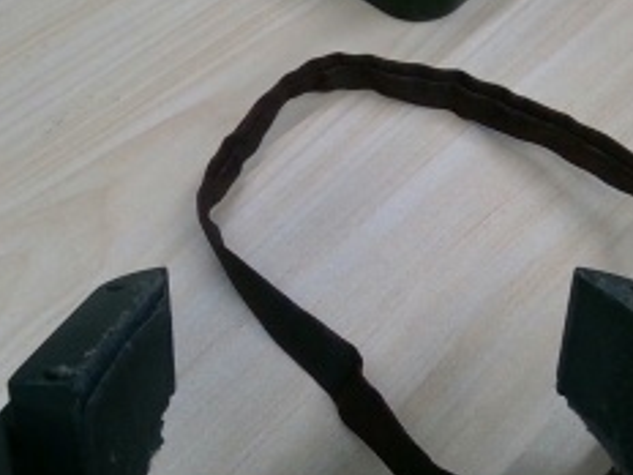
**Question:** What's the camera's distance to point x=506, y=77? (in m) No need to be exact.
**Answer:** approx. 0.20m

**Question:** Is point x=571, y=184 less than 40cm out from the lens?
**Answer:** yep

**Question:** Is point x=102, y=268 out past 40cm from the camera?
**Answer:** nope

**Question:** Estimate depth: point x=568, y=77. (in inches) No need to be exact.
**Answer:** approx. 8in

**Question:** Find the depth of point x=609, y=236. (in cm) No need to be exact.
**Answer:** approx. 17cm

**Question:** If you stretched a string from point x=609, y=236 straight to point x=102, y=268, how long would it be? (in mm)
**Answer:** approx. 147mm

